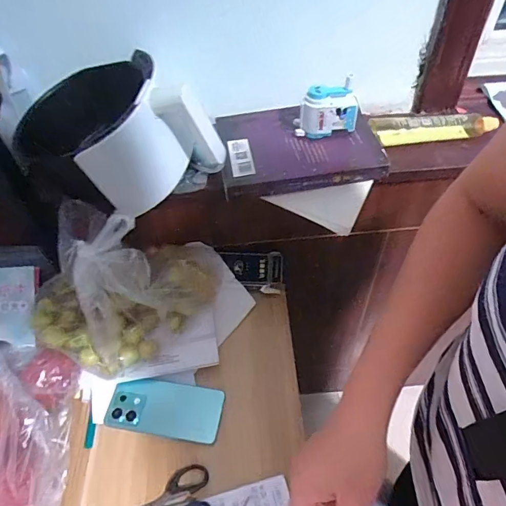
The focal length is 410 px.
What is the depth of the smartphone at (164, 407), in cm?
58.2
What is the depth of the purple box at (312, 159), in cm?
63.1
